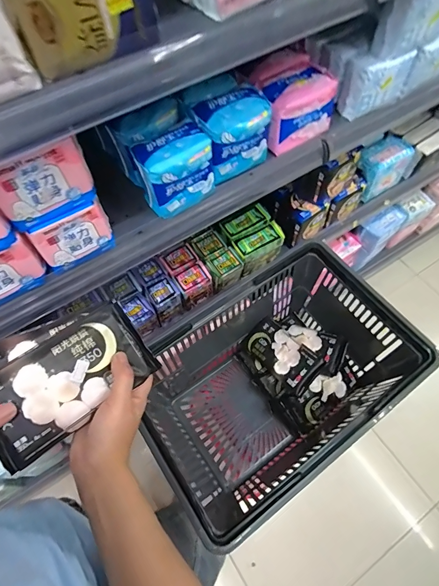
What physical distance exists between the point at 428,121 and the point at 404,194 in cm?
20.2

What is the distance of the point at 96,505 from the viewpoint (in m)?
0.31

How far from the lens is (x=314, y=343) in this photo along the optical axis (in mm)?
727

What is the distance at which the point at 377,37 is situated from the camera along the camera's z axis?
553 millimetres

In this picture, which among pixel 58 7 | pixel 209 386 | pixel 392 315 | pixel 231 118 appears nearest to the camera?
pixel 58 7

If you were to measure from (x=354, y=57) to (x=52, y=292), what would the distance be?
62.0 cm

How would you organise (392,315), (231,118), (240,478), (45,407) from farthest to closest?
(240,478), (392,315), (231,118), (45,407)

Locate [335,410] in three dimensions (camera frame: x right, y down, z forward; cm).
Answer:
(23.7, 24.0, 69.8)

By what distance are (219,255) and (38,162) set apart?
456 mm

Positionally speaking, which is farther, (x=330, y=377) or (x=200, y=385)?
(x=200, y=385)

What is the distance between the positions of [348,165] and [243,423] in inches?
24.02

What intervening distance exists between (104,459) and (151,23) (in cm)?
41.2

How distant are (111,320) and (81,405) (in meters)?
0.09

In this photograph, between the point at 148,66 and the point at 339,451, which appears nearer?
the point at 148,66

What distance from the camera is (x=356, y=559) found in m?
0.96

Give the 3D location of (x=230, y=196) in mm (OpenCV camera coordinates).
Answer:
(19, -160, 566)

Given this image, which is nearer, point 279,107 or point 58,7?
point 58,7

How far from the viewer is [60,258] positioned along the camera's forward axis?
47.2 centimetres

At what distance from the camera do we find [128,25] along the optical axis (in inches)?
12.04

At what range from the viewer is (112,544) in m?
0.30

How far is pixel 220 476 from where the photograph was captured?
69.0cm

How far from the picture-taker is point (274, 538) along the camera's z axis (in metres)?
1.04

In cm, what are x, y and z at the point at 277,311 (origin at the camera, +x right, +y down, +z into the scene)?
(13.4, 4.4, 79.1)
